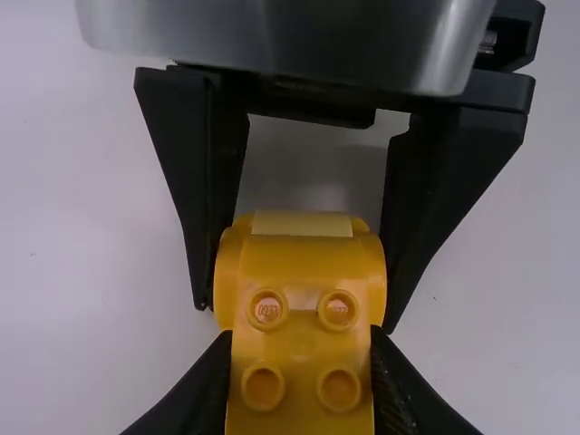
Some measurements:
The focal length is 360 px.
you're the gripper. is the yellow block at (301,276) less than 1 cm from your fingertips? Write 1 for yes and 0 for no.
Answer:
0
